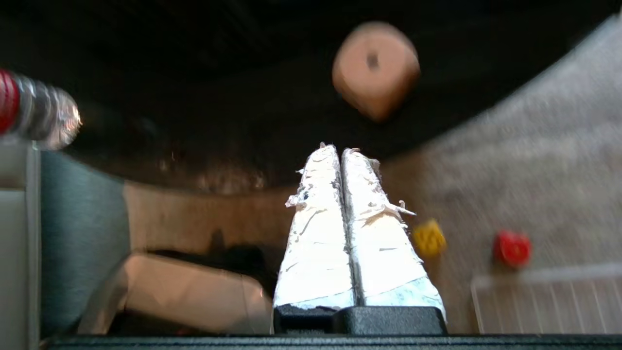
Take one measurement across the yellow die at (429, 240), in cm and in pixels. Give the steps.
Real size ≈ 7.4 cm
Edge pixels: (421, 224), (437, 257)
Size in pixels = sqrt((437 - 421)^2 + (257 - 224)^2) = 37 px
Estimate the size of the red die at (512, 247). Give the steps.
Real size ≈ 7.0 cm
Edge pixels: (507, 266), (516, 233)
Size in pixels = sqrt((516 - 507)^2 + (266 - 233)^2) = 34 px
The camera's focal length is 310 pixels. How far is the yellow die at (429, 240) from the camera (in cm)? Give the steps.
Depth = focal length * real size / size in pixels = 310 * 7.4 / 37 = 62.0 cm
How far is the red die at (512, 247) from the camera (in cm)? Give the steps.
Depth = focal length * real size / size in pixels = 310 * 7.0 / 34 = 63.8 cm
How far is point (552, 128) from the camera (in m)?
0.632
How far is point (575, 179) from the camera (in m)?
0.610
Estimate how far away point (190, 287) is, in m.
0.508
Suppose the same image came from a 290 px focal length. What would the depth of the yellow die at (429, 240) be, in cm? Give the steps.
Depth = focal length * real size / size in pixels = 290 * 7.4 / 37 = 58.0 cm
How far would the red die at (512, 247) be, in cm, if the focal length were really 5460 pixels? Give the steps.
Depth = focal length * real size / size in pixels = 5460 * 7.0 / 34 = 1124.1 cm
